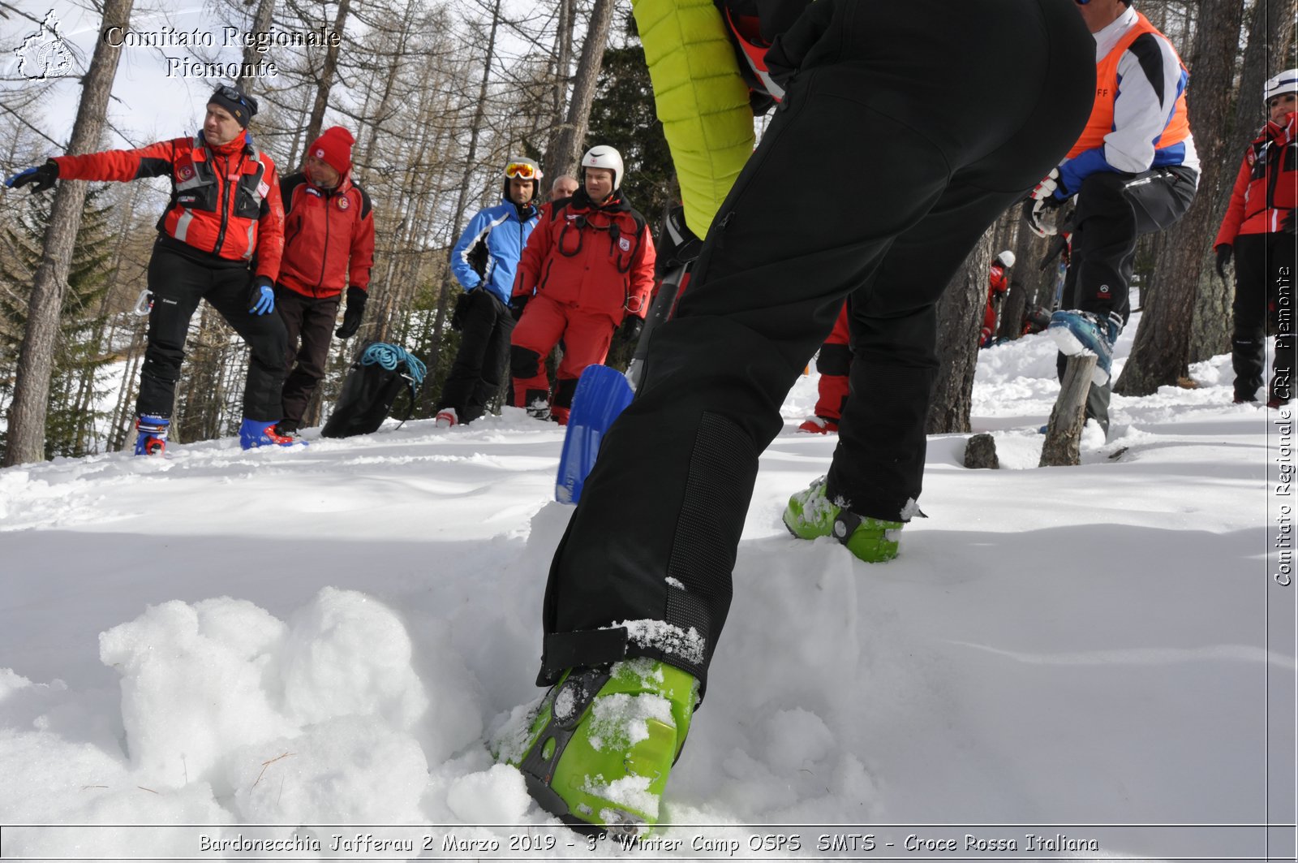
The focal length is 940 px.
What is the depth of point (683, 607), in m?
1.16
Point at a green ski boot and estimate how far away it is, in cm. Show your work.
Position in the image: (609, 744)
Edge pixels: (557, 815), (666, 664)
Size in the image = √((666 − 557)² + (815 − 664)²) = 186 px
Physical size ≈ 22.0 cm
Depth = focal length × physical size / size in the image = 940 × 22.0 / 186 = 111.2 cm
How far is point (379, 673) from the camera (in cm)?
122.4
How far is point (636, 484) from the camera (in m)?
1.19
